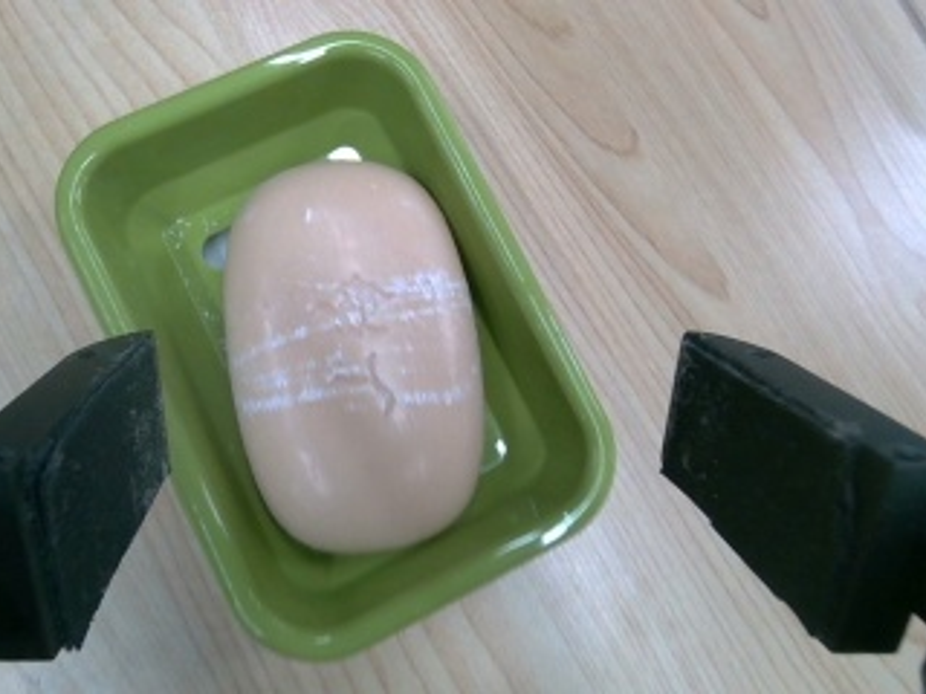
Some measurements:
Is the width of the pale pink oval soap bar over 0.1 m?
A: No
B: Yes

A

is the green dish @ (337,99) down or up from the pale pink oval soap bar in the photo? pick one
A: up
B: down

A

